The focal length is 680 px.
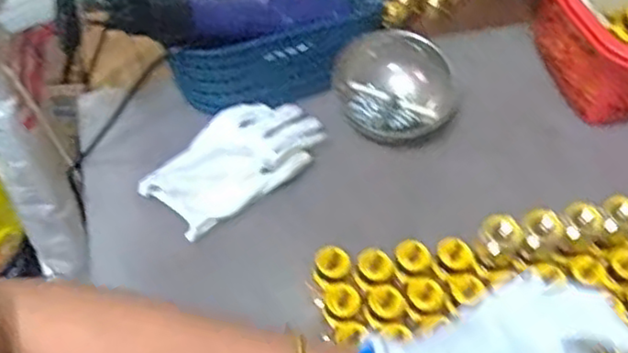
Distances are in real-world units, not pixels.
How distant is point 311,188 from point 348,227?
6.3 centimetres

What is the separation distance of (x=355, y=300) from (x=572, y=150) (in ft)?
0.99

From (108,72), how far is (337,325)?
0.36m

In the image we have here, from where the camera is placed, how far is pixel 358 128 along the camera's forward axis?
643mm

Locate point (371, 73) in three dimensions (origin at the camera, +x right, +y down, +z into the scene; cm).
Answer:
(5.6, -10.1, 67.7)

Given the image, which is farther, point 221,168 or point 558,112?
point 558,112

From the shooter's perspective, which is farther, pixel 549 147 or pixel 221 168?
pixel 549 147

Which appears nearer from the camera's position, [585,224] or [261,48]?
[585,224]

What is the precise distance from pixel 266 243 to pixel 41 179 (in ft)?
1.16

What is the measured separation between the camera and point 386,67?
2.221 ft

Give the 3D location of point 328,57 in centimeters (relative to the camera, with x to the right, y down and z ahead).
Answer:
(1.4, -11.6, 67.3)

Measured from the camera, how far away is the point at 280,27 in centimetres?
62.0

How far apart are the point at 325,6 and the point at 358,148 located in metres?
0.14

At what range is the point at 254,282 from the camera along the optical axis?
64.1 cm

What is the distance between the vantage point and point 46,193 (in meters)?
0.83

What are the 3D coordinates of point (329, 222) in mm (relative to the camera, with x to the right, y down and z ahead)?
(15, 45, 662)

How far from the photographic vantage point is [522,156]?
0.68 metres

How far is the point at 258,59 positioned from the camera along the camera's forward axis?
630 millimetres

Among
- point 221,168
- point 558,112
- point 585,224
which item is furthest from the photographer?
point 558,112

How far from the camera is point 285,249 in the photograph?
0.64m

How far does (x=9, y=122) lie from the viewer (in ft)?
2.54

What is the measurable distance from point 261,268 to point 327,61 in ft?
0.69

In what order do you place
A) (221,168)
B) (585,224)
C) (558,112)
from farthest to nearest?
(558,112), (221,168), (585,224)
